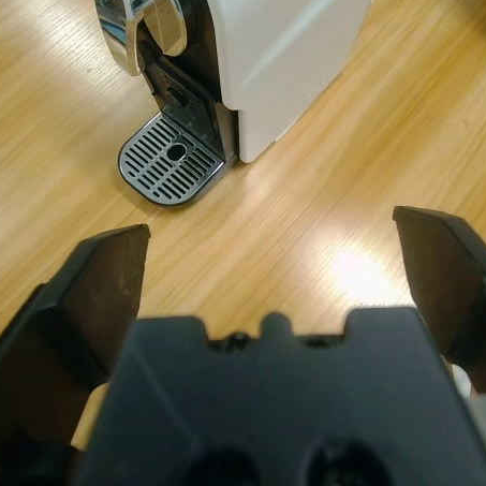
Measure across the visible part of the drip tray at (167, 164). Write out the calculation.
Physical span ≈ 8.4 cm
Edges: (133, 135), (198, 191)
Span in the image = sqrt((198 - 133)^2 + (191 - 135)^2) = 86 px
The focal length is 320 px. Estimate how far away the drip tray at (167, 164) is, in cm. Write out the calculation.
Distance = focal length * physical span / span in the image = 320 * 8.4 / 86 = 31.3 cm
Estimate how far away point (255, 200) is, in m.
0.33
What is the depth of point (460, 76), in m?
0.39
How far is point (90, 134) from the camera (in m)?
0.33
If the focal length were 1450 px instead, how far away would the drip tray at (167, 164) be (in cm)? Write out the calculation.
Distance = focal length * physical span / span in the image = 1450 * 8.4 / 86 = 141.6 cm
